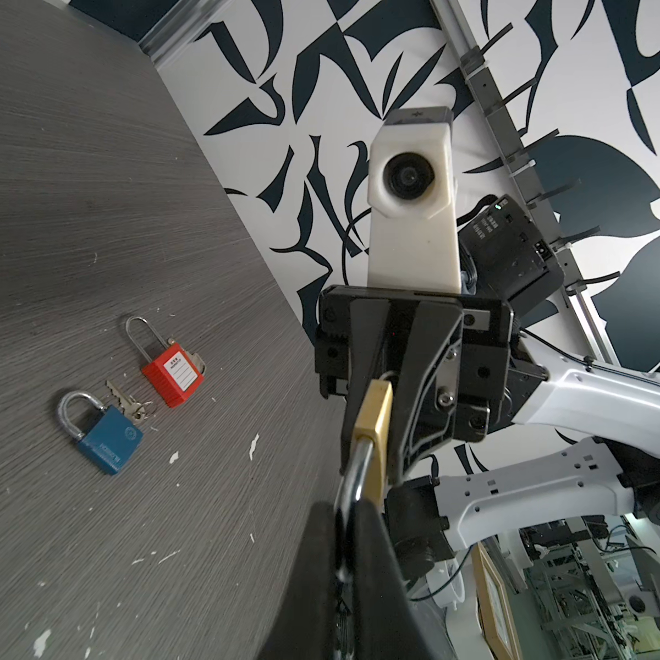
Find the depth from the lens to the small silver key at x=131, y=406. 0.317 m.
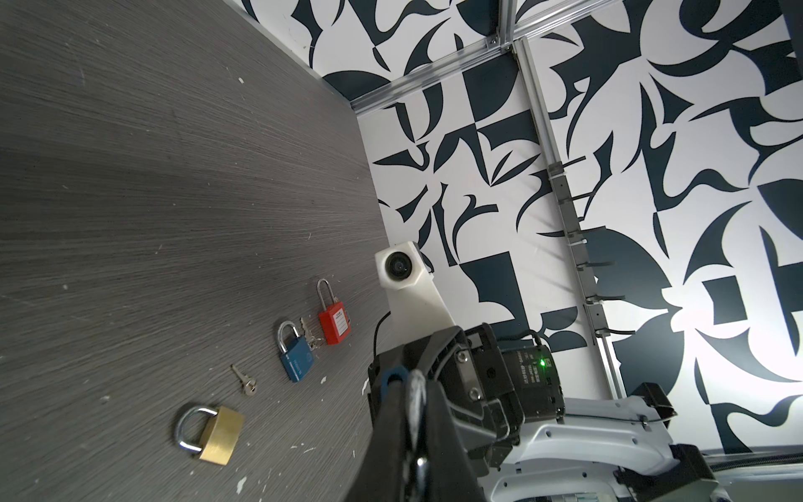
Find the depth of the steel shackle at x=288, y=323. 0.333 m.
